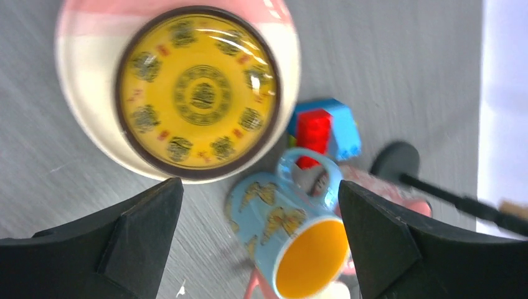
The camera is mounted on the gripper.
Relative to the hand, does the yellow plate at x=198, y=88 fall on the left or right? Left.
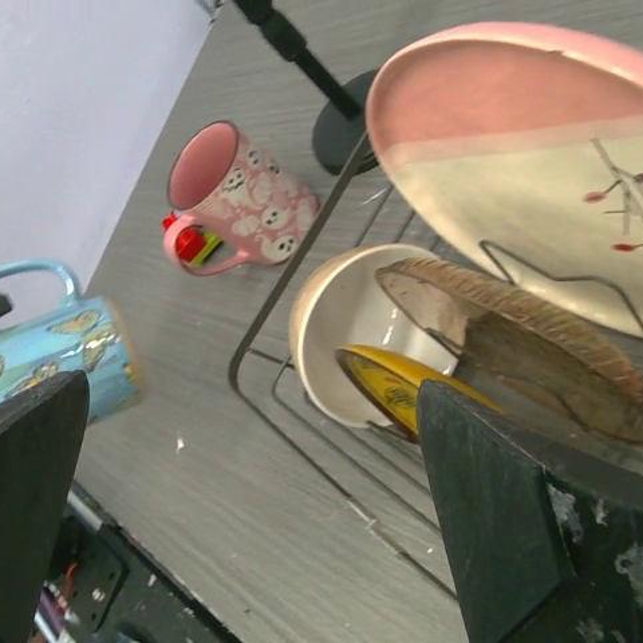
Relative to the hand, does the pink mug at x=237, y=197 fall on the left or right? Left.
